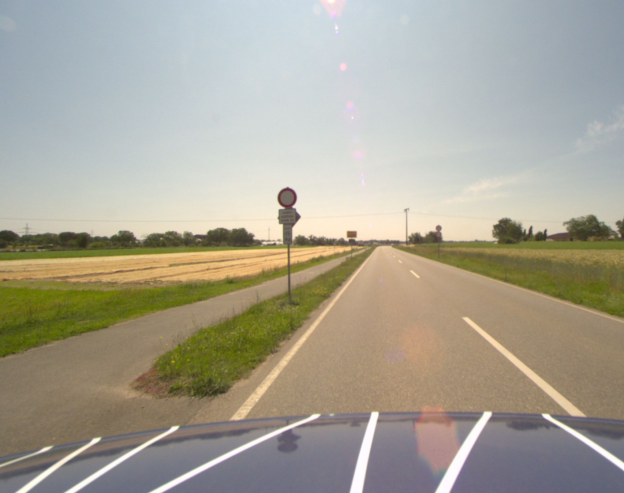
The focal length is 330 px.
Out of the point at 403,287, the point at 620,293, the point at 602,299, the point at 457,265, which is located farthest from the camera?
the point at 457,265

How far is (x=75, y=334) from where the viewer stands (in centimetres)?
849

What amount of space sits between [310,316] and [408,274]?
1003cm

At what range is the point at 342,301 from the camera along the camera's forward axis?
9.89m

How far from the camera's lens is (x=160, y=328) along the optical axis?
8.79m

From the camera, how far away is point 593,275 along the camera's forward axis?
999 cm

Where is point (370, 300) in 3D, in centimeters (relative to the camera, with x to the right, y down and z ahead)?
(181, 158, 968)

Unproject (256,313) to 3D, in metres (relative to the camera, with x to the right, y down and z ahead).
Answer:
(-1.17, 1.54, 8.06)

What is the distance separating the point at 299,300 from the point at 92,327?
16.0ft

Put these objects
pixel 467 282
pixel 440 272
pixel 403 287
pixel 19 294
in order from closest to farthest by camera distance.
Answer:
pixel 403 287
pixel 467 282
pixel 440 272
pixel 19 294

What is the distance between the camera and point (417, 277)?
1513 cm

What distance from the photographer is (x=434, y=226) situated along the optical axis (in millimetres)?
31455

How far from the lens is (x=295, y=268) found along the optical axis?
1152 inches

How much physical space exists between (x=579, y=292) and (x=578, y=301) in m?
2.13

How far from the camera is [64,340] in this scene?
26.2 ft

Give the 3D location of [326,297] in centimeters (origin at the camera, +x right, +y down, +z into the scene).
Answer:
(52, 147, 989)

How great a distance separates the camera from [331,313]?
321 inches

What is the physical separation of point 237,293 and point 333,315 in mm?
8336

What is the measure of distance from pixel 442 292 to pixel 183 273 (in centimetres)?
3035

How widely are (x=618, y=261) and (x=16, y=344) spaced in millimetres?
17476

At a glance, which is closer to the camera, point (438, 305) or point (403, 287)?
point (438, 305)

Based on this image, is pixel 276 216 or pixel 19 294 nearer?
pixel 276 216

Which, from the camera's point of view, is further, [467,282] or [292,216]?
[467,282]
